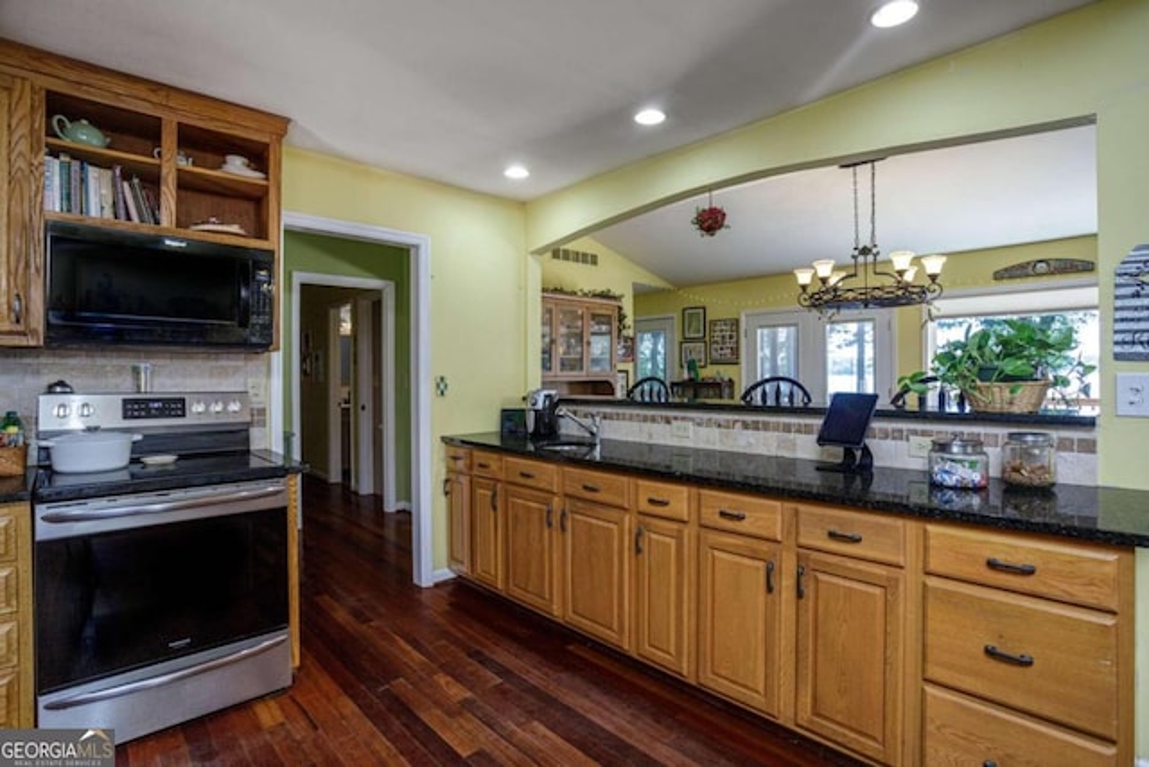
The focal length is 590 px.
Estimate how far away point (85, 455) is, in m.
2.16
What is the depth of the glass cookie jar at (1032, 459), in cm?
189.7
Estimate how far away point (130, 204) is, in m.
2.36
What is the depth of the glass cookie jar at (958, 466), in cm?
190.7
